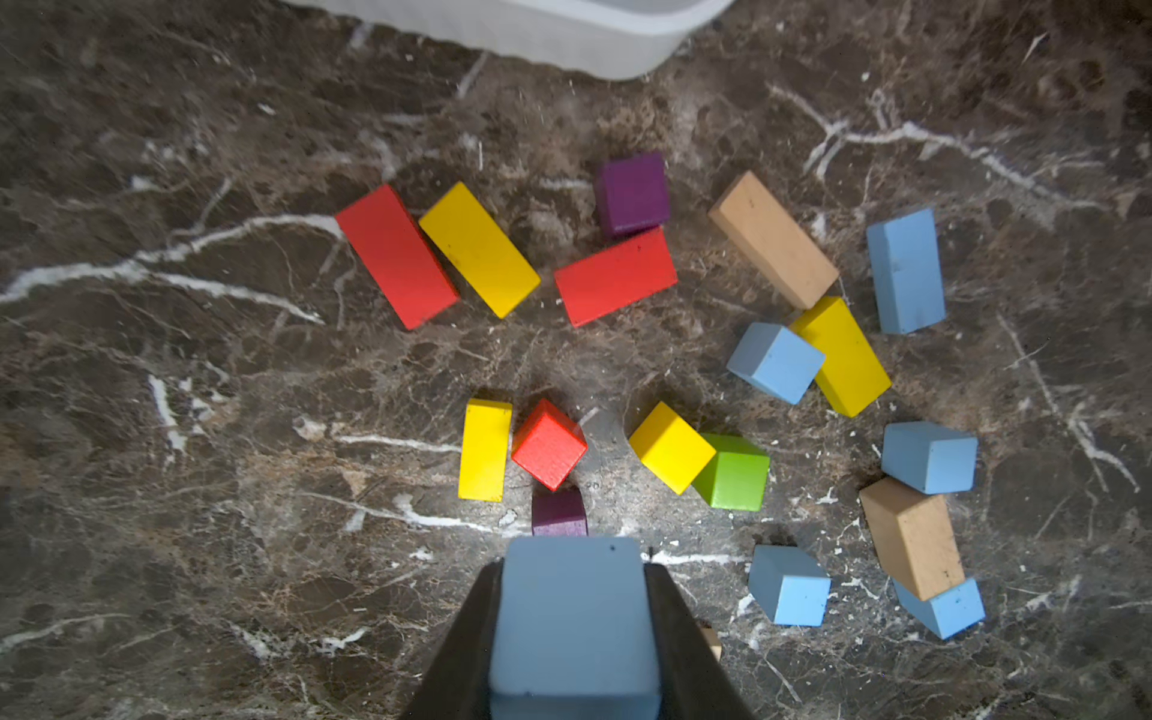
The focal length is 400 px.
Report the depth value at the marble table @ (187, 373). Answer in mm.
Looks like 210 mm.
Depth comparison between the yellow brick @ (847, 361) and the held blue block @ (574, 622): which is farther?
Looks like the yellow brick.
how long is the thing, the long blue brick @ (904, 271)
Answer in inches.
Somewhere around 2.4 in.
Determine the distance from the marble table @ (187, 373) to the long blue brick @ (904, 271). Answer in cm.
Around 39.0 cm, point to point.
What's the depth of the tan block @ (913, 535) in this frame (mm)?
About 232 mm.
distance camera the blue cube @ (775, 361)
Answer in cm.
Maybe 20.8 cm.
